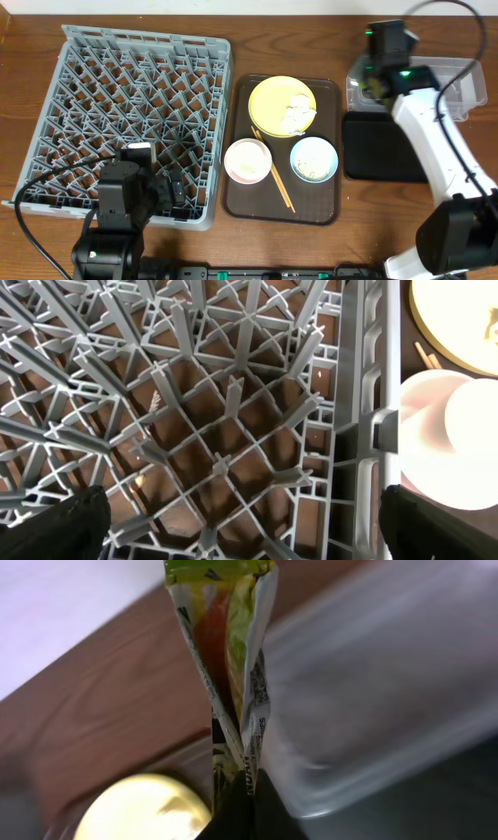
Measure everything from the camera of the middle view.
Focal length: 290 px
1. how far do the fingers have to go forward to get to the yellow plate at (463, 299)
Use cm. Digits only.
28.1
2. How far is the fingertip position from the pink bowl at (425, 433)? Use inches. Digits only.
7.8
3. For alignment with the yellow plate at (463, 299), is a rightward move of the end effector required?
Yep.
